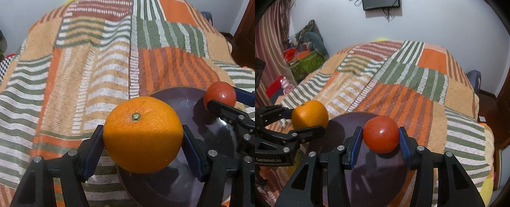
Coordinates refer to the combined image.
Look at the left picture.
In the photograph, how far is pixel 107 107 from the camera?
0.18 metres

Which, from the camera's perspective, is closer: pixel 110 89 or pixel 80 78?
pixel 110 89

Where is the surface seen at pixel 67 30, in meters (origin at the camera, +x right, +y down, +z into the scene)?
(-0.153, -0.172, 0.260)

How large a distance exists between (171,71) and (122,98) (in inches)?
4.36

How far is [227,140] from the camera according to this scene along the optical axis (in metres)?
0.15

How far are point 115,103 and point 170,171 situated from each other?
0.403 ft

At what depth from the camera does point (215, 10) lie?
3.320 ft

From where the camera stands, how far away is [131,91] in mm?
212

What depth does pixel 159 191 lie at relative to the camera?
134 millimetres

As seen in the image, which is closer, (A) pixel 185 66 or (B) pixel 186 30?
(A) pixel 185 66

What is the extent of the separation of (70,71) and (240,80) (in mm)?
363

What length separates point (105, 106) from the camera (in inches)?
7.18

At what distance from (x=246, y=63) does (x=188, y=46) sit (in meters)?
1.85

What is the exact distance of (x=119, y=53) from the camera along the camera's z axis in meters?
0.23

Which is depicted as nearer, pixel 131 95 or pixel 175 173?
pixel 175 173

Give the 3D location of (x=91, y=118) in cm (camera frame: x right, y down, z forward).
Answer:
(-5.0, 2.1, 17.7)

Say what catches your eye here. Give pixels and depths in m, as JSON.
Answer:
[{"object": "dark purple plate", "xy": [170, 187], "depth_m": 0.136}, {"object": "tomato", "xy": [220, 93], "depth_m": 0.126}, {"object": "striped patchwork blanket", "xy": [92, 67], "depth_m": 0.241}]

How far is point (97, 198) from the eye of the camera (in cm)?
13.2
